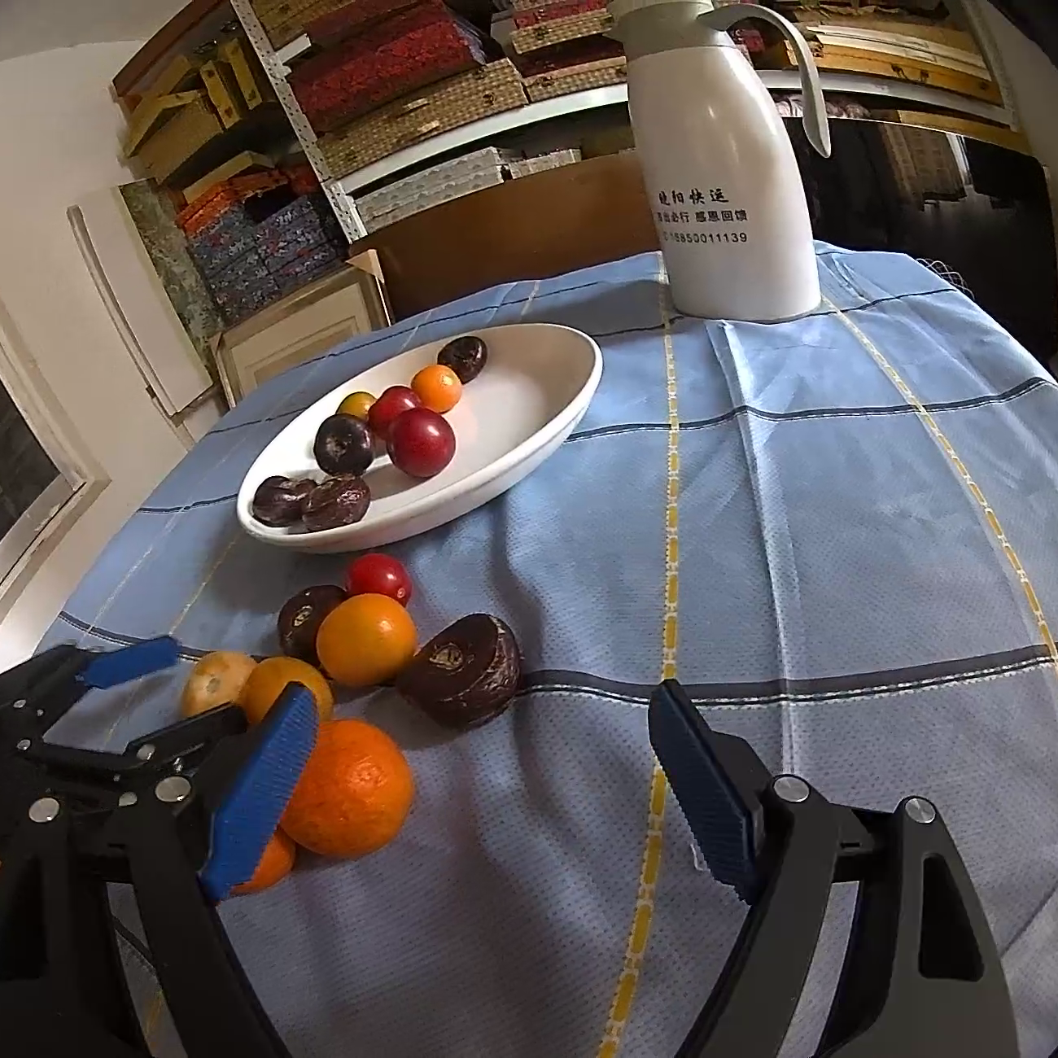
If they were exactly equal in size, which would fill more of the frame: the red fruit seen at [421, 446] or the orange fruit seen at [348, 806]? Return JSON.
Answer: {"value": "the orange fruit"}
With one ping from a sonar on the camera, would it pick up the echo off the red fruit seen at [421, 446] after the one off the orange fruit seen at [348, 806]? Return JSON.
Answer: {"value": "yes"}
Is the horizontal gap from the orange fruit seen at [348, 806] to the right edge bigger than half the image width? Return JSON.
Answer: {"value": "yes"}
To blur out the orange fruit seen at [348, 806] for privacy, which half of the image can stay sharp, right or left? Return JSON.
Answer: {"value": "right"}
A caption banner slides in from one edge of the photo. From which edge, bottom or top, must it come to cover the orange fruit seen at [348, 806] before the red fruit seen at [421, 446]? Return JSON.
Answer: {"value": "bottom"}
